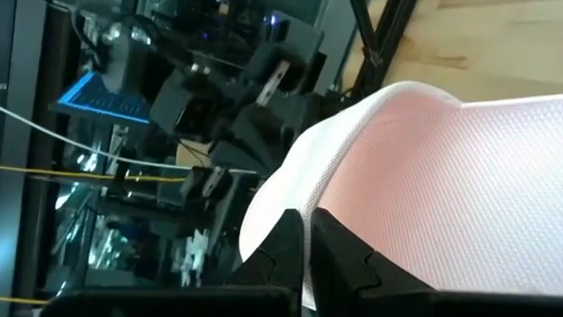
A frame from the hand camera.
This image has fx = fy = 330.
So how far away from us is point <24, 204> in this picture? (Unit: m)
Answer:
about 2.980 metres
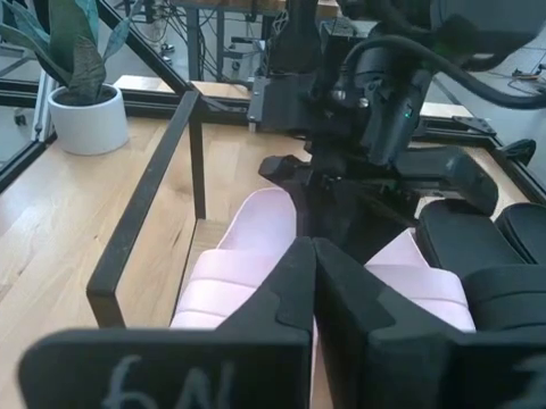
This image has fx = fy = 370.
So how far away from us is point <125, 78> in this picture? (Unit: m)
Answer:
about 0.716 metres
